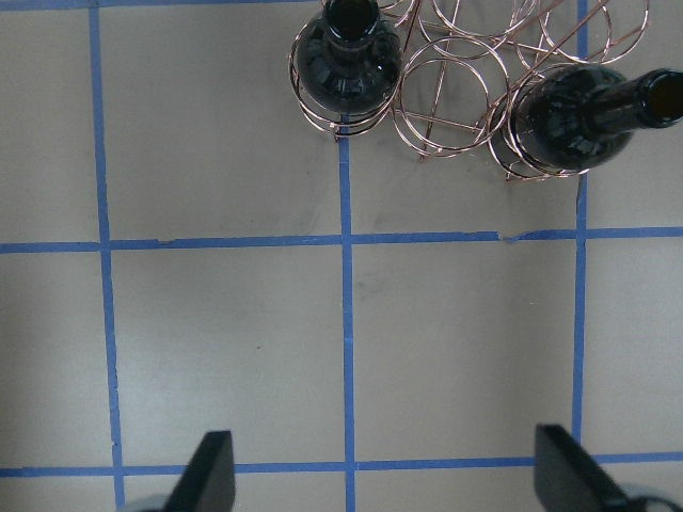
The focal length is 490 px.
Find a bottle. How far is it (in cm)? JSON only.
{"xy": [349, 48], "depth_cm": 24.2}
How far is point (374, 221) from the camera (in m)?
0.495
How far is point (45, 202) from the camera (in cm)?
49.3
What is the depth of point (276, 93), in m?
0.484
